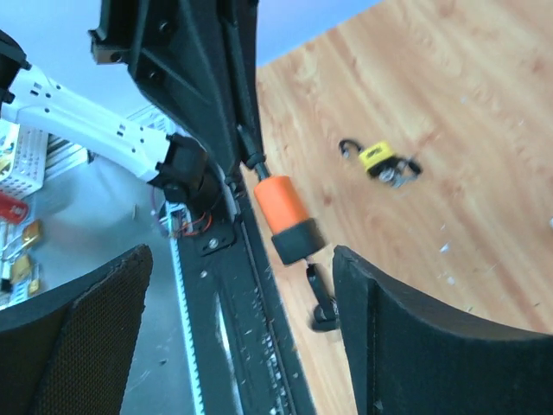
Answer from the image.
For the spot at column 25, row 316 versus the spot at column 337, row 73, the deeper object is the spot at column 337, row 73.
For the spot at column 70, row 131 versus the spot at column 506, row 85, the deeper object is the spot at column 506, row 85.
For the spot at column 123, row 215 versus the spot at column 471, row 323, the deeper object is the spot at column 123, row 215.
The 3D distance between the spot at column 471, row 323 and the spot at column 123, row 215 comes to 71.1 cm.
